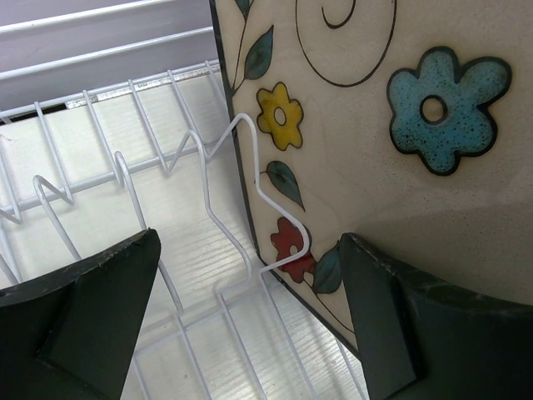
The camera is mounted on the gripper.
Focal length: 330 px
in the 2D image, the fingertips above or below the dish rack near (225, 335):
above
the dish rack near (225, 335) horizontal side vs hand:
left
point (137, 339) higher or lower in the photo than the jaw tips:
lower
